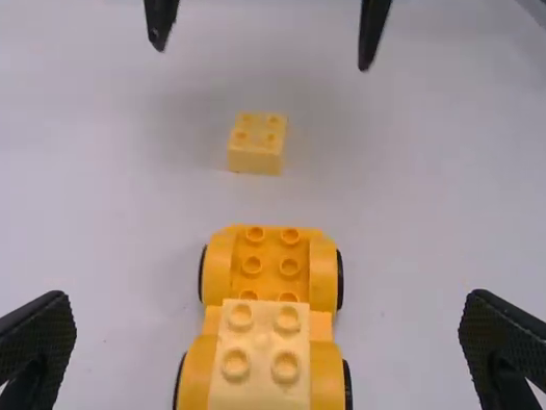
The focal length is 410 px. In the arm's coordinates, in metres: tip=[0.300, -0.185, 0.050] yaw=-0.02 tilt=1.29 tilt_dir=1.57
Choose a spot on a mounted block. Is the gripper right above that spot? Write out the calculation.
Mounted block: pixel (262, 353)
Spot straight below the gripper: (282, 385)
Gap right in the picture ≈ -0.006 m
Gap up in the picture ≈ 0.011 m
Picture right, in the arm's axes = (cos(yaw), sin(yaw)) = (cos(-0.02), sin(-0.02)) = (1.000, -0.020)
Picture up, in the arm's axes = (-sin(yaw), cos(yaw)) = (0.020, 1.000)
Move = gap right × picture right + gap up × picture up = -0.006 × (1.000, -0.020) + 0.011 × (0.020, 1.000) = (-0.006, 0.011) m
New position = tip + move = (0.300, -0.185) + (-0.006, 0.011) = (0.294, -0.174) m
Length of the move = √((-0.006)² + 0.011²) = 0.013 m
Lined up (within 0.02 m)? 0.013 < 0.02, so yes
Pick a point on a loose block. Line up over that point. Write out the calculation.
Loose block: pixel (257, 158)
Spot straight below the gripper: (282, 385)
Gap right in the picture ≈ -0.013 m
Gap up in the picture ≈ 0.134 m
Picture right, in the arm's axes = (cos(yaw), sin(yaw)) = (cos(-0.02), sin(-0.02)) = (1.000, -0.020)
Picture up, in the arm's axes = (-sin(yaw), cos(yaw)) = (0.020, 1.000)
Move = gap right × picture right + gap up × picture up = -0.013 × (1.000, -0.020) + 0.134 × (0.020, 1.000) = (-0.010, 0.134) m
New position = tip + move = (0.300, -0.185) + (-0.010, 0.134) = (0.290, -0.051) m
Length of the move = √((-0.010)² + 0.134²) = 0.134 m
Lined up before the move (within 0.02 m)? 0.134 ≥ 0.02, so no
